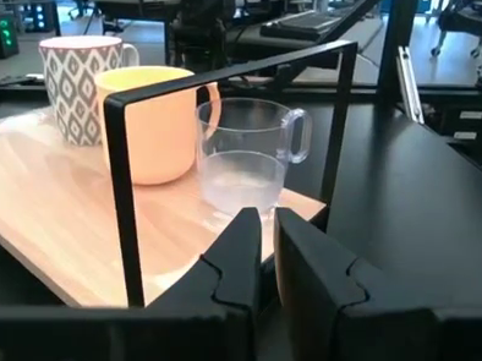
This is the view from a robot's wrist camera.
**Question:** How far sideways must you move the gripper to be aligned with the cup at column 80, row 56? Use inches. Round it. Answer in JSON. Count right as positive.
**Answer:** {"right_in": -6}

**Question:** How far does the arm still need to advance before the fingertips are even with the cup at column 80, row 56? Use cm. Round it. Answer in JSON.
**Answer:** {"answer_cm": 30}

